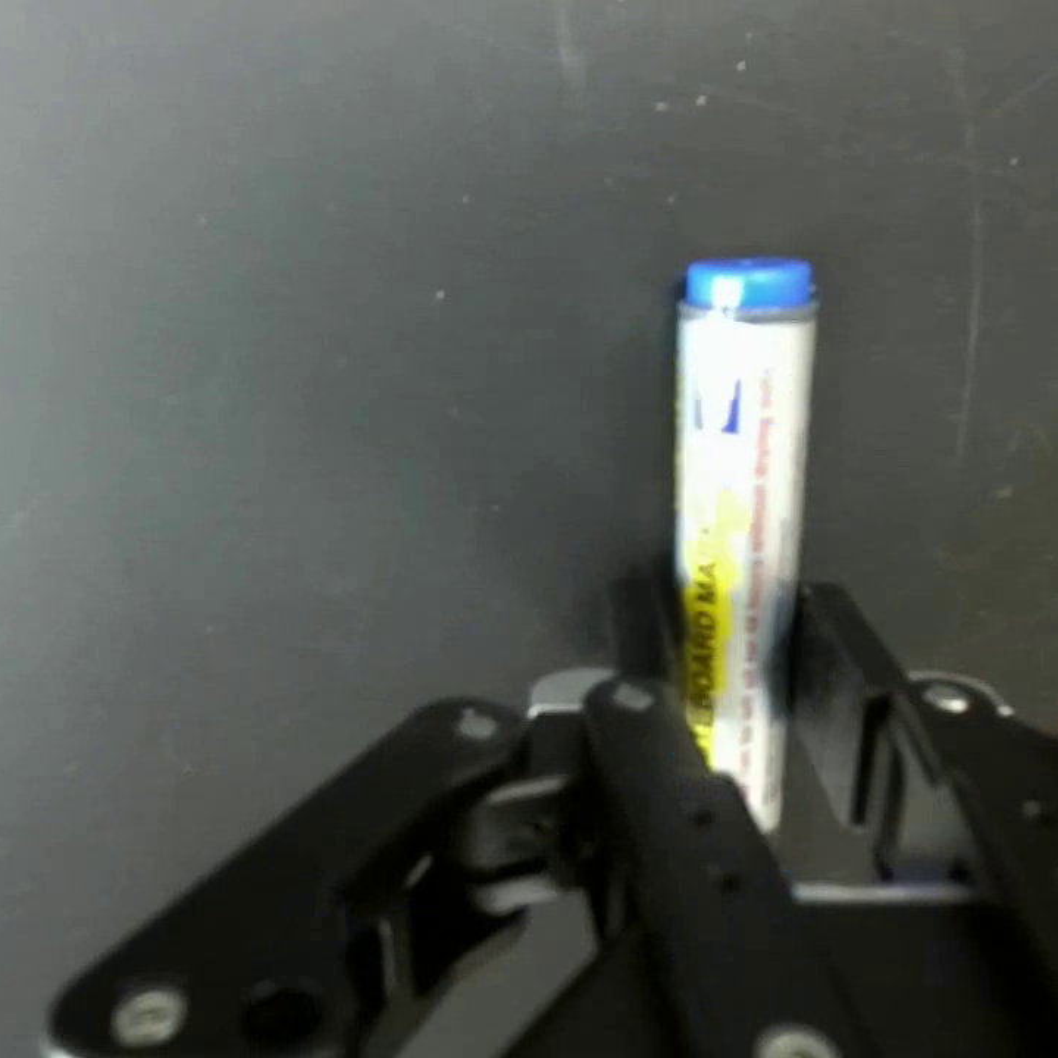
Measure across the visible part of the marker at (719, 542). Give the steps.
True span: about 1.9 cm
Edges: (673, 540), (799, 548)
Span in the image = sqrt((799 - 673)^2 + (548 - 540)^2) = 126 px
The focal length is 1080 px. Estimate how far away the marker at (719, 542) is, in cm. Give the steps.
Depth = focal length * true span / span in the image = 1080 * 1.9 / 126 = 16.3 cm
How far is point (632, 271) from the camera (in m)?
0.159
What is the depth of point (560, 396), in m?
0.164
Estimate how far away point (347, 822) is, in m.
0.103
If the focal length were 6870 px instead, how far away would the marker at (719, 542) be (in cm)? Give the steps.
Depth = focal length * true span / span in the image = 6870 * 1.9 / 126 = 103.6 cm
